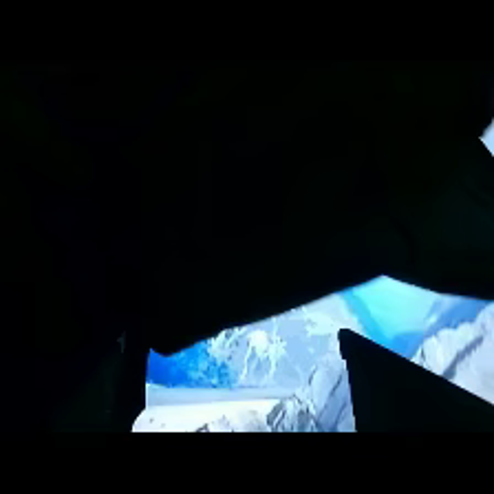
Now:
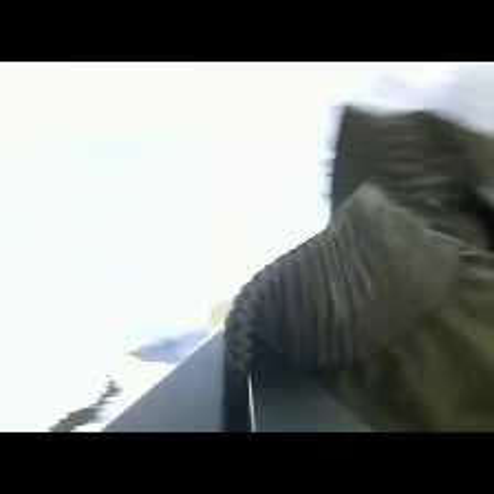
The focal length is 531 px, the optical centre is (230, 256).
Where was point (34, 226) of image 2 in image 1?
out of view
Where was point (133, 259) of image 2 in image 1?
out of view
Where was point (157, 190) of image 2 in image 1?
out of view
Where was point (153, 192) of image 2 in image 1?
out of view
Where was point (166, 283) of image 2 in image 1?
out of view
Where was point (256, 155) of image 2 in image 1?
out of view
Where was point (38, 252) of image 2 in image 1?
out of view
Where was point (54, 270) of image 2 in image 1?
out of view
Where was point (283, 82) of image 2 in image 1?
out of view
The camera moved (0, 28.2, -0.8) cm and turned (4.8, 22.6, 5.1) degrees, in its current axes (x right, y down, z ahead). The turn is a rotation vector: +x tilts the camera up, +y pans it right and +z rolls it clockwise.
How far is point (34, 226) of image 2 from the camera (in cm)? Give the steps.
Match in image 1: out of view, so can't triangulate
Depth by eye ≈ 30.2 cm
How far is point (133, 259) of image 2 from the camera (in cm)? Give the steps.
Match in image 1: out of view, so can't triangulate
Depth by eye ≈ 32.0 cm
